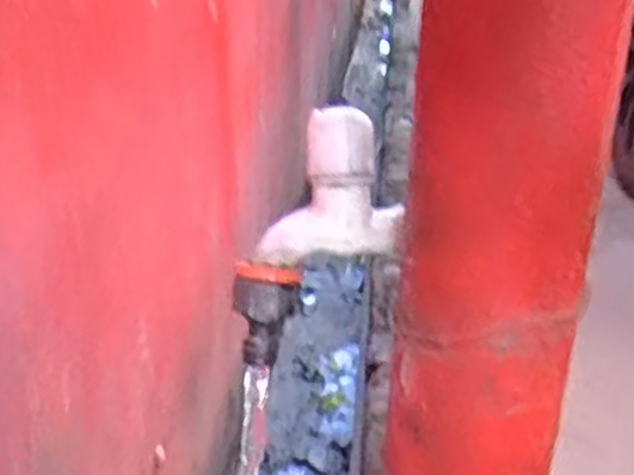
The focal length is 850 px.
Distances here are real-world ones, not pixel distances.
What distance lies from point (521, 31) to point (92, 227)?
1.718ft

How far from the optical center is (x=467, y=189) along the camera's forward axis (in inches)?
12.22

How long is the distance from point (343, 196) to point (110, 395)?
52.6cm

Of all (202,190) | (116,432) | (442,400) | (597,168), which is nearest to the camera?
(597,168)

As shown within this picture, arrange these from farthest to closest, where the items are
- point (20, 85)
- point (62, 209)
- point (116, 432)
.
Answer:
1. point (116, 432)
2. point (62, 209)
3. point (20, 85)

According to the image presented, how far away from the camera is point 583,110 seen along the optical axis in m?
0.296

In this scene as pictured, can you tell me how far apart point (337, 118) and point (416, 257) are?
77 mm

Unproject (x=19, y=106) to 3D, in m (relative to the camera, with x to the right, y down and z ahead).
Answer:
(-0.204, -0.090, 0.583)

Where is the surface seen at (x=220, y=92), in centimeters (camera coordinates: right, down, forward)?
(-13.8, -20.7, 121.4)

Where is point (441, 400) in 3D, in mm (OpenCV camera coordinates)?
(50, 66, 343)

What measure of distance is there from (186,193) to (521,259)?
0.794 metres

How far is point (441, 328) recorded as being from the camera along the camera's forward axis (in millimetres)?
332

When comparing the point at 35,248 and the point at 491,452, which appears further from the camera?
the point at 35,248

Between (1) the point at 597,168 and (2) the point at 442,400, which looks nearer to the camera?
(1) the point at 597,168

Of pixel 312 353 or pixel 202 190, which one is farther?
pixel 312 353

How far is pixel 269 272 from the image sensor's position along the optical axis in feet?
1.198

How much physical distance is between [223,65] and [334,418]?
0.901 metres

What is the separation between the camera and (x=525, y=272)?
317 millimetres

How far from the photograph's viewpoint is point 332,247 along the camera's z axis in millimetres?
376

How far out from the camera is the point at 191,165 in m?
1.083

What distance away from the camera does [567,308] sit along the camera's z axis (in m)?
0.329

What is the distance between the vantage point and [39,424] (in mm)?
651

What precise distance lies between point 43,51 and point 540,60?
44.2 centimetres
